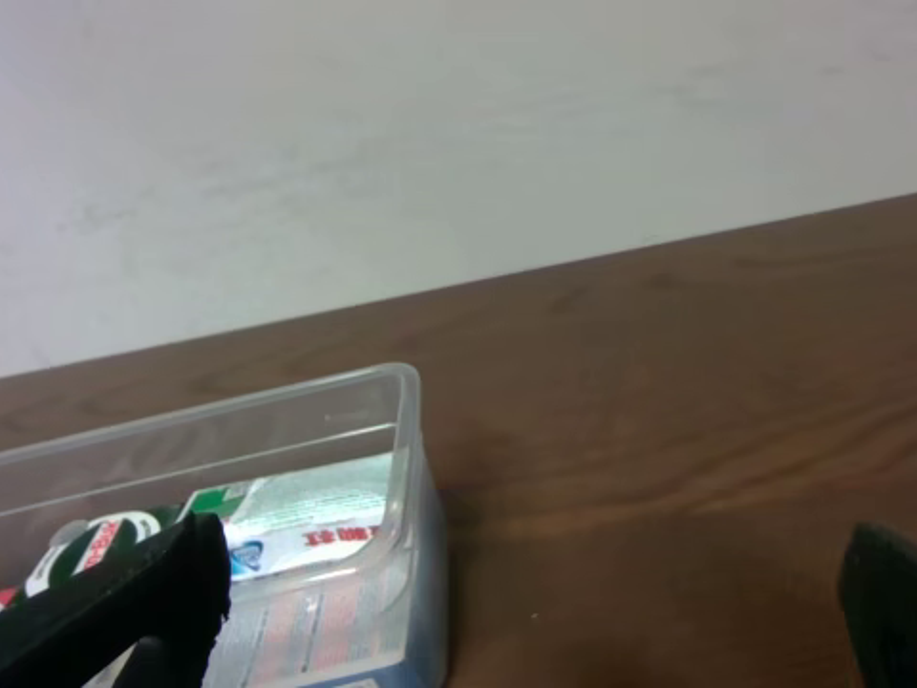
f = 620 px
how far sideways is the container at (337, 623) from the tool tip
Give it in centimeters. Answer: Roughly 7.8 cm left.
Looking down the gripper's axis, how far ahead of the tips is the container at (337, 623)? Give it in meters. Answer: Estimated 0.102 m.
